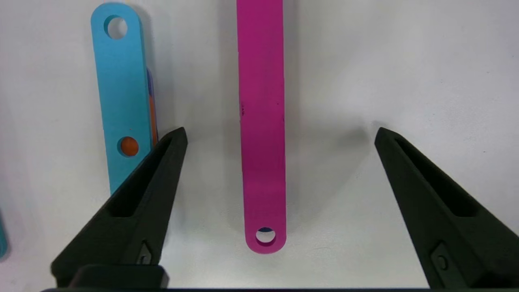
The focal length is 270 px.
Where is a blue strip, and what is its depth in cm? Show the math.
Location: (121, 101)
Endpoints: (99, 99), (149, 93)
Size in the image = √((149 − 99)² + (99 − 93)²) = 50 px
Actual size ≈ 2.1 cm
Depth = focal length × actual size ÷ size in the image = 270 × 2.1 ÷ 50 = 11.3 cm
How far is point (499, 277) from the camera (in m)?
0.062
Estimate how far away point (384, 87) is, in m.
0.128
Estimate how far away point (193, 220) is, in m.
0.134
